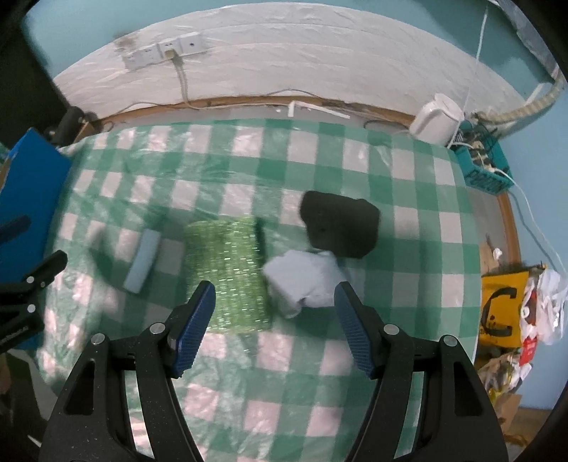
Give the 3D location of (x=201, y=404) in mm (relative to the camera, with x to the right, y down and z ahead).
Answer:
(-70, 165, 150)

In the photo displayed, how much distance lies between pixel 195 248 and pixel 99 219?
0.484 ft

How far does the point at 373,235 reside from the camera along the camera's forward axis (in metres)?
0.167

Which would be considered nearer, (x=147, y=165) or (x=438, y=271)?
(x=438, y=271)

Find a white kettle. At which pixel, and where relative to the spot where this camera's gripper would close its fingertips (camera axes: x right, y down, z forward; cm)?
[437,119], offset (48.1, -36.4, 32.5)

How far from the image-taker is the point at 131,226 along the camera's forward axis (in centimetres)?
21.0

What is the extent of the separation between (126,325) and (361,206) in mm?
258

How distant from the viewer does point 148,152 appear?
0.747 ft

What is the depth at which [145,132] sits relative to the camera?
22.9 centimetres

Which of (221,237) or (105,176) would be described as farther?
(105,176)

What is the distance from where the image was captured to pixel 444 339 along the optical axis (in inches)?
2.32

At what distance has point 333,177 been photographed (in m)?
0.219

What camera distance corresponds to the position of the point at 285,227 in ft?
0.688

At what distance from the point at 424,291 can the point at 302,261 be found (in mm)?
136

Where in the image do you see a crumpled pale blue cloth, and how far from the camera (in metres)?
(302, 277), 0.155 metres

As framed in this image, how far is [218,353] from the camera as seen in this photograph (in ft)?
0.570

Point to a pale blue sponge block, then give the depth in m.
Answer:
[142, 261], 0.194 m

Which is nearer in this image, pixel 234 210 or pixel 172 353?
pixel 172 353

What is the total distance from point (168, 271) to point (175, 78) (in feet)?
2.551

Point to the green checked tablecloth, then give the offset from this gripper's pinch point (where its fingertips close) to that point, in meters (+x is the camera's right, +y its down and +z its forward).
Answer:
(320,153), offset (0.047, -0.119, 0.092)

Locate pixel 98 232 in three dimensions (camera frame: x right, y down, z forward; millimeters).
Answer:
(-215, 4, 205)
